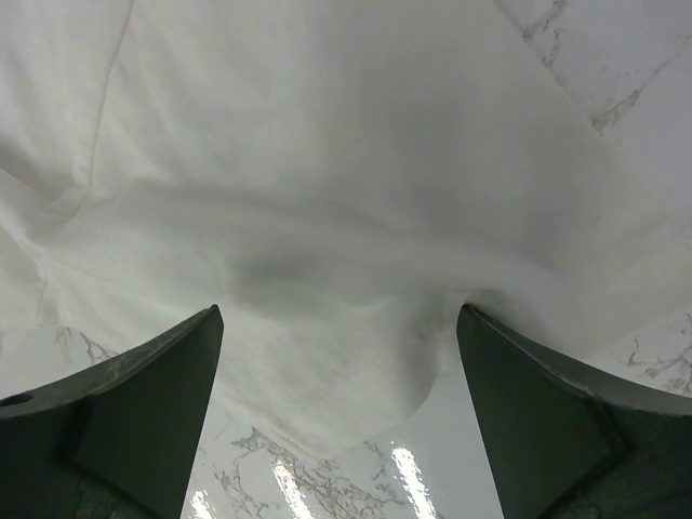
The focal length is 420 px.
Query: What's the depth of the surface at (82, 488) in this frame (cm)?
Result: I'd say 7.1 centimeters.
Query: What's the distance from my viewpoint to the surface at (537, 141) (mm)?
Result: 130 millimeters from the camera.
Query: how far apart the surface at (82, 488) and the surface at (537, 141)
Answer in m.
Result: It's about 0.142 meters.
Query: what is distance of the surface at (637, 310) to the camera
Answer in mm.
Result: 138 millimeters or so.
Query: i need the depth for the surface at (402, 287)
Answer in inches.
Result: That's 6.1 inches.
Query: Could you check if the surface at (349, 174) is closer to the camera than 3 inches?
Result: nope
